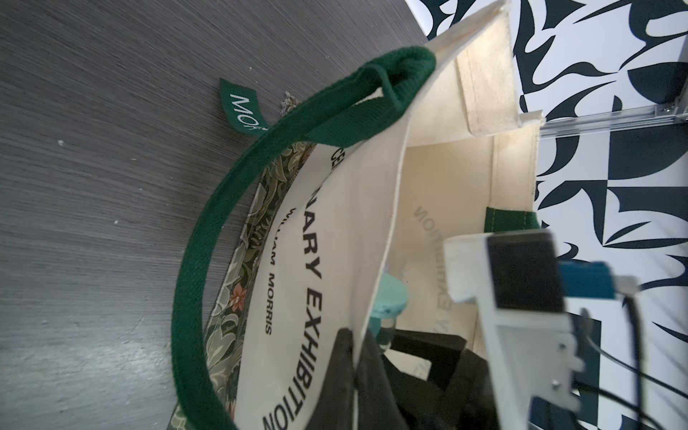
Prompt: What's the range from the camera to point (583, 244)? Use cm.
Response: about 62.7 cm

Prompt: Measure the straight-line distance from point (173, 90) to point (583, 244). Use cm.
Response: about 89.5 cm

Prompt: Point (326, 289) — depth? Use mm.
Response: about 98 mm

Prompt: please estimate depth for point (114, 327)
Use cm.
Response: about 18.6 cm

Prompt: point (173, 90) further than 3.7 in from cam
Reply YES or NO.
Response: YES

